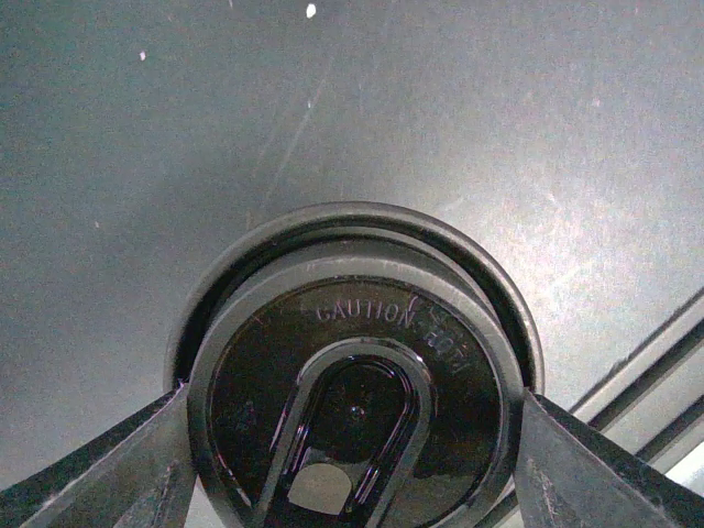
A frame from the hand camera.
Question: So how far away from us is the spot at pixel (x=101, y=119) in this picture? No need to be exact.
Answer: 20 cm or so.

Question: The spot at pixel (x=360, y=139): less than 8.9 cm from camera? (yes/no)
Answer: No.

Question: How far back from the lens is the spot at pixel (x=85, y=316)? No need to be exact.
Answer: Maybe 21 cm.

